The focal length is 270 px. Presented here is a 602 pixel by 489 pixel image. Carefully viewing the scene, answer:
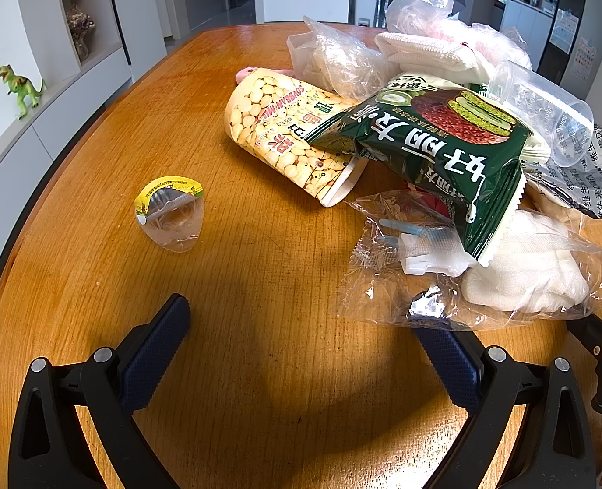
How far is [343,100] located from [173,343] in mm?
165

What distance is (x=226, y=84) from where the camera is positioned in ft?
0.737

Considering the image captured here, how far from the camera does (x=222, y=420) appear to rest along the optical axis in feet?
0.287

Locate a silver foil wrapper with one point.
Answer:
(601,172)

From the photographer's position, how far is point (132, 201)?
0.146 meters

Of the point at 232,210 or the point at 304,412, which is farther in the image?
the point at 232,210

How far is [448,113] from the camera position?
96 mm

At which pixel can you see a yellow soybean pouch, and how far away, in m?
[283,132], 0.138 m

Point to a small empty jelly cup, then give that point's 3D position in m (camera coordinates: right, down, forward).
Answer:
(170, 218), at (-0.067, -0.013, 0.129)

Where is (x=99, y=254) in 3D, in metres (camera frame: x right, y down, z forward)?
(-0.116, 0.007, 0.125)

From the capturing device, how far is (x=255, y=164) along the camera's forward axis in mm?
160

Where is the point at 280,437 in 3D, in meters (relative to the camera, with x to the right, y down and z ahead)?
(-0.008, 0.074, 0.085)

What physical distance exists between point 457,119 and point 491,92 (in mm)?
51

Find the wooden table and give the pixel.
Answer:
(256, 387)

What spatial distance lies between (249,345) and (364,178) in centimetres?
11.0

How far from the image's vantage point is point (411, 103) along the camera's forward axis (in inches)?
4.17

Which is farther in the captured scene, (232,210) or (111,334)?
(232,210)

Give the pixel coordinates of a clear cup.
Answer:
(540, 116)

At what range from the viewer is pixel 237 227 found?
0.135 m

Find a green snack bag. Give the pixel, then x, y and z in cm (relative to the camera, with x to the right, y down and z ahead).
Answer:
(445, 142), at (5.5, -3.8, 8.8)

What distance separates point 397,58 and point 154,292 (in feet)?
0.633

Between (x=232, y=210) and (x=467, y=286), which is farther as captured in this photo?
(x=232, y=210)

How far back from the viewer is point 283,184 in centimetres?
15.1
